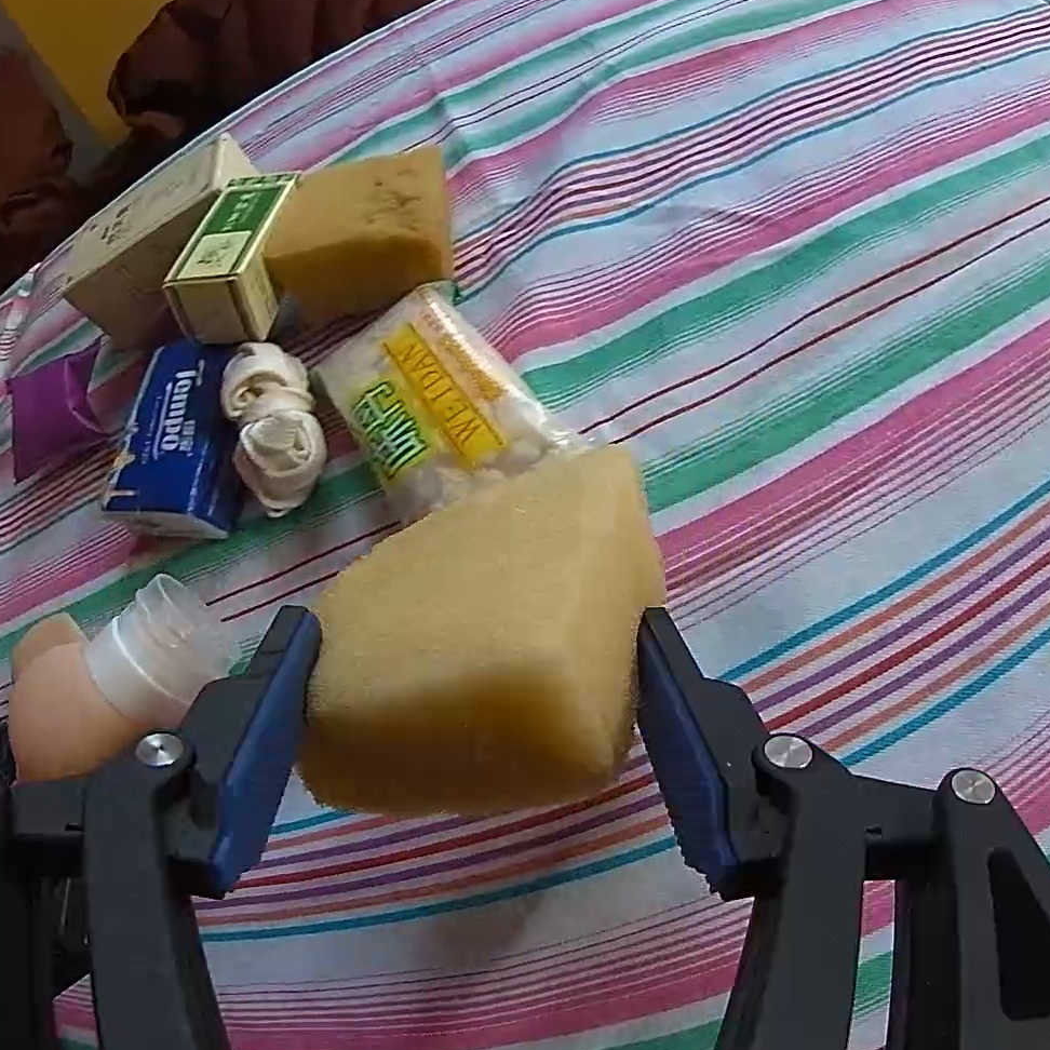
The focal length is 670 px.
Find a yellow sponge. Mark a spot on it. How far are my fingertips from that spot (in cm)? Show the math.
Where the fingertips would meet: at (476, 627), depth: about 12.9 cm
Yellow sponge: at (478, 658), depth: about 9.0 cm
Ahead = object depth - fingertip depth = 9.0 - 12.9 = -3.9 cm
Right of the fingertips: about 0.0 cm
Down from the fingertips: about -0.6 cm
Distance = sqrt(ahead^2 + right^2 + down^2) = sqrt((-3.9)^2 + 0.0^2 + (-0.6)^2) = 3.9 cm
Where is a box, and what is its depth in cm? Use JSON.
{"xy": [124, 253], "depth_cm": 25.2}
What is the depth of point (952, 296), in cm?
15.1
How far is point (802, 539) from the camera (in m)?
0.141
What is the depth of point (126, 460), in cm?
21.5
